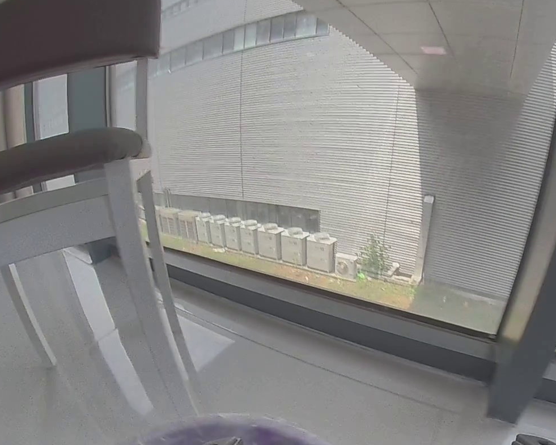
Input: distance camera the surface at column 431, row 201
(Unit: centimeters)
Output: About 51.2cm from the camera.
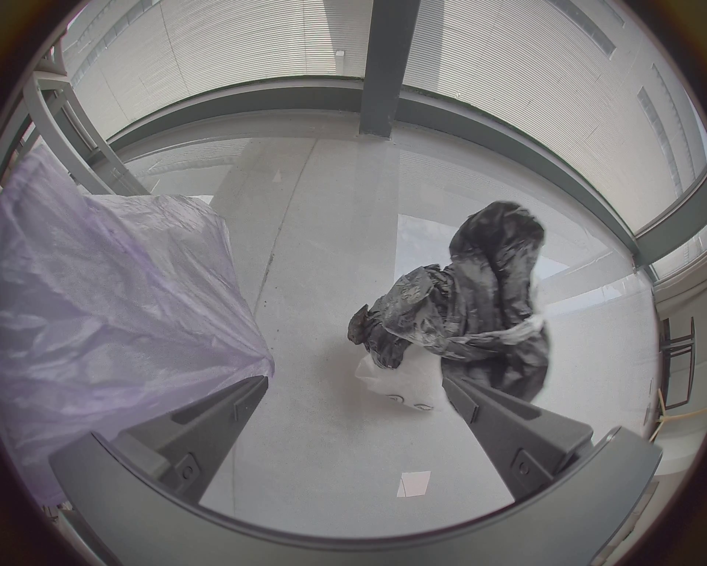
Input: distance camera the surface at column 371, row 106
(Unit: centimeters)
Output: About 27.4cm from the camera.
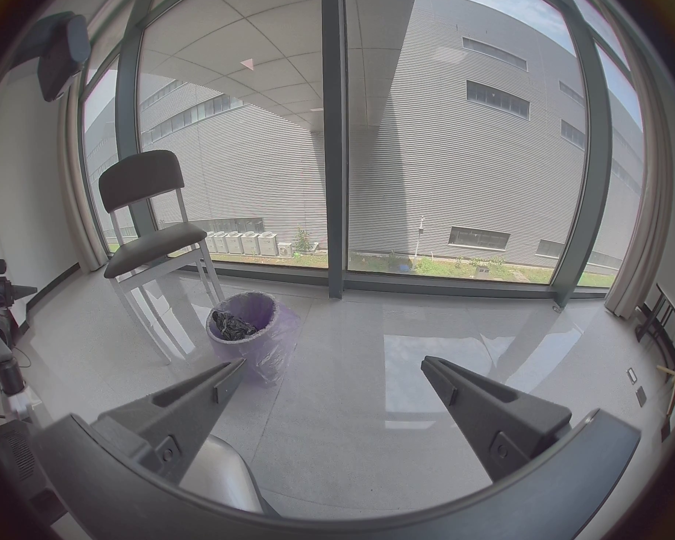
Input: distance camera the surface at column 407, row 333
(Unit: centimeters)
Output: About 75.1cm from the camera.
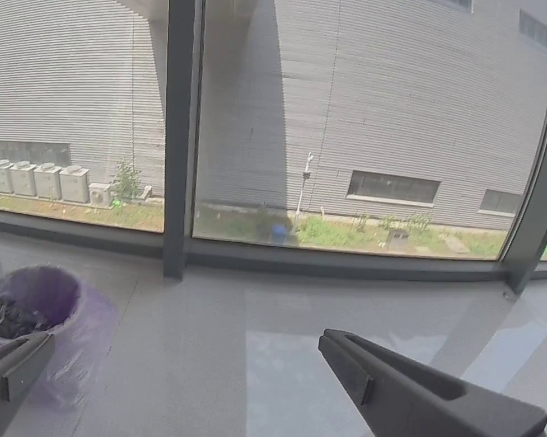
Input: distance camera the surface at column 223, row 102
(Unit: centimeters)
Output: About 82.5cm from the camera.
